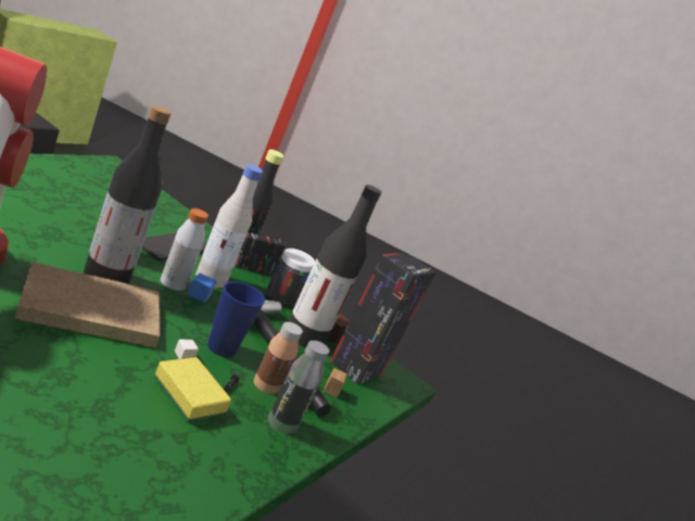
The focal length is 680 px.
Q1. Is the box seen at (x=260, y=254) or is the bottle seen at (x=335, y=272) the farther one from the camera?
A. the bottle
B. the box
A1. B

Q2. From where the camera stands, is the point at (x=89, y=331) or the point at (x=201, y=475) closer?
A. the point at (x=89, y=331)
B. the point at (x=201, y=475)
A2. B

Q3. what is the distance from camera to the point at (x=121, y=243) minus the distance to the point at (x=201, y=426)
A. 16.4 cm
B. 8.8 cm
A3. A

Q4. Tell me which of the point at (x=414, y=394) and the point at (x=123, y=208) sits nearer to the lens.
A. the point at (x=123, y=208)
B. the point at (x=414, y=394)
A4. A

